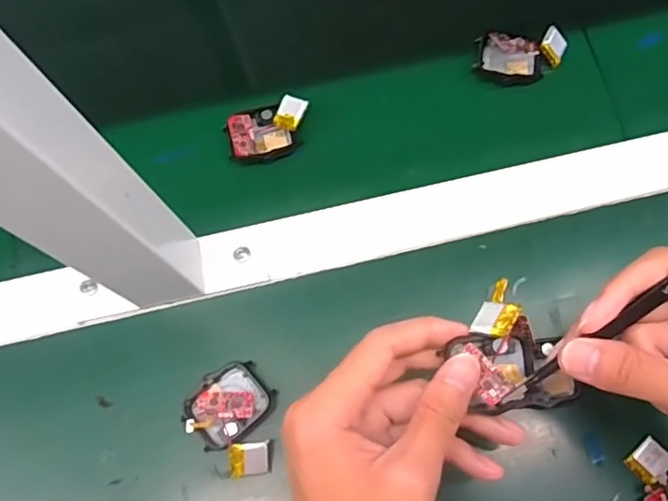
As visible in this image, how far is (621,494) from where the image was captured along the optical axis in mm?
294

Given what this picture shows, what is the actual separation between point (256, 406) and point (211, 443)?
0.102 ft

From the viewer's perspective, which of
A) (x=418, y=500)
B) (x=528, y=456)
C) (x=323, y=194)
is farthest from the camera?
(x=323, y=194)

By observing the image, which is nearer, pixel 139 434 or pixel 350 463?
pixel 350 463

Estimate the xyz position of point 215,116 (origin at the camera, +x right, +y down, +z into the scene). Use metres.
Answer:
(-0.077, -0.089, 0.411)

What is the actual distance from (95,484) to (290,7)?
0.718 meters

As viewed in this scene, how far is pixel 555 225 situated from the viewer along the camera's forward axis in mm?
354

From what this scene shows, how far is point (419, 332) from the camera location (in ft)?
0.876

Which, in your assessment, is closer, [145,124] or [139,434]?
[139,434]

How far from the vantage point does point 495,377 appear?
258 mm

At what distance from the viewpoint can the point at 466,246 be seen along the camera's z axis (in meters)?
0.359

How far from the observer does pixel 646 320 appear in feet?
0.852

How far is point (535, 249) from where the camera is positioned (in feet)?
1.151

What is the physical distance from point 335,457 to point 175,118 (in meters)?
0.263

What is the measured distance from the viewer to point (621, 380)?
0.233 m

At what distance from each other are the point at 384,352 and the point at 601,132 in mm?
237

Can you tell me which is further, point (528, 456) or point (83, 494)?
point (83, 494)

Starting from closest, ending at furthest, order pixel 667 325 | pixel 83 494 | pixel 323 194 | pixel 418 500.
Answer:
pixel 418 500
pixel 667 325
pixel 83 494
pixel 323 194

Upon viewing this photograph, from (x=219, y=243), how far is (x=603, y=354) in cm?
23.9

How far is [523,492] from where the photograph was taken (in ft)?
0.996

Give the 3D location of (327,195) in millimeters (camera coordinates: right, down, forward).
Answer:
(-2, -36, 389)

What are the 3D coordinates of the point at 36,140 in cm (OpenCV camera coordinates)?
(-10.1, -3.7, 21.9)

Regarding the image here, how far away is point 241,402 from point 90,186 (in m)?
0.145
